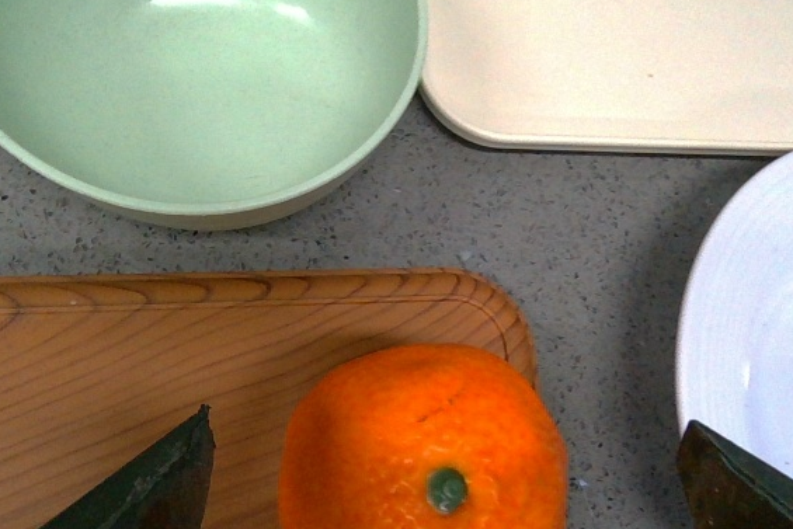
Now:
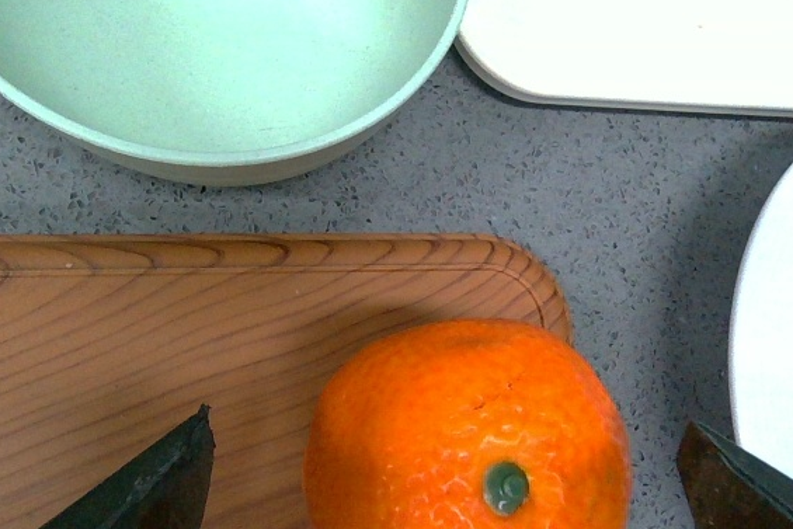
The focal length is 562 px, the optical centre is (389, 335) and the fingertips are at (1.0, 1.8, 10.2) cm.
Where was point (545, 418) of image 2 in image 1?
[481, 429]
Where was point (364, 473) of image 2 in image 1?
[323, 479]
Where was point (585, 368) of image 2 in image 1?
[523, 385]
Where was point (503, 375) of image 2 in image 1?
[444, 392]
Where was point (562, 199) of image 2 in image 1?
[525, 234]
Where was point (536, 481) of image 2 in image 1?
[473, 484]
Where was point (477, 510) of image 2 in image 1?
[421, 509]
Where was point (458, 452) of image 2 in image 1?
[403, 459]
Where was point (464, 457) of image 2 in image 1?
[409, 464]
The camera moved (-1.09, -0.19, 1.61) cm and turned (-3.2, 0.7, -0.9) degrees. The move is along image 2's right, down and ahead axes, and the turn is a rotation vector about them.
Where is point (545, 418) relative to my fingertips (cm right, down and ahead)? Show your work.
Same point in image 1: (481, 429)
Lens distortion: small
With the camera's turn undone = (481, 429) rotated by (3.2, -0.7, 0.9) degrees = (472, 398)
Shift in x = 472 - 545 = -73 px
Pixels from centre = 472 - 389 = 83 px
Depth = (focal length · move right - pixels from centre · move ahead) / shift = (562 · (-1.09) - 83 · 1.61) / (-73) = (-612.58 - 133.63) / (-73) = -746.21 / (-73) = 10.2 cm
Right of the camera = (x - centre x) · depth / focal length = (545 - 389) · 10.2 / 562 = 2.8 cm
Down from the camera = (y - centre y) · depth / focal length = (418 - 335) · 10.2 / 562 = 1.5 cm
From the fingertips = (right, down, depth) - fingertips = (2.8, 1.5, 10.2) - (1.0, 1.8, 10.2) = (1.8, -0.3, 0.0) cm
Would the fingertips close on that exact spot? yes
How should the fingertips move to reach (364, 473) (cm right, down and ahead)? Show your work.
Same point in image 1: (323, 479)
Lens distortion: small
With the camera's turn undone = (323, 479) rotated by (3.2, -0.7, 0.9) degrees = (315, 445)
Shift in x = 315 - 364 = -49 px
Pixels from centre = 315 - 389 = -74 px
Depth = (focal length · move right - pixels from centre · move ahead) / shift = (562 · (-1.09) - (-74) · 1.61) / (-49) = (-612.58 - (-119.14)) / (-49) = -493.44 / (-49) = 10.1 cm
Right of the camera = (x - centre x) · depth / focal length = (364 - 389) · 10.1 / 562 = -0.4 cm
Down from the camera = (y - centre y) · depth / focal length = (473 - 335) · 10.1 / 562 = 2.5 cm
From the fingertips = (right, down, depth) - fingertips = (-0.4, 2.5, 10.1) - (1.0, 1.8, 10.2) = (-1.4, 0.7, -0.1) cm
Would the fingertips close on that exact spot? yes
